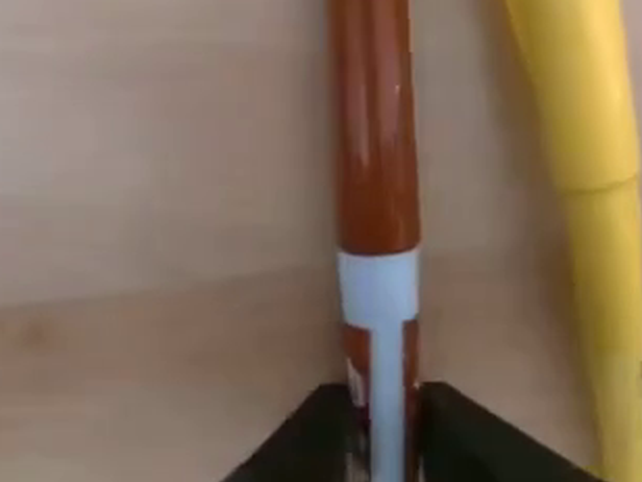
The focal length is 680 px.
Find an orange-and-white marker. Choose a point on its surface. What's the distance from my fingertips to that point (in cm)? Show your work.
Where the fingertips would meet: pixel (386, 418), depth ≈ 11.0 cm
Orange-and-white marker: pixel (376, 332), depth ≈ 9.4 cm
Ahead = object depth - fingertip depth = 9.4 - 11.0 = -1.6 cm
Right of the fingertips ≈ -0.3 cm
Down from the fingertips ≈ -1.5 cm
Straight-line distance = sqrt(ahead^2 + right^2 + down^2) = sqrt((-1.6)^2 + (-0.3)^2 + (-1.5)^2) = 2.2 cm
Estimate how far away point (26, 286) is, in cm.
10.0
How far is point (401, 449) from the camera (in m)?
0.101
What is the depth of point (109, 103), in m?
0.092
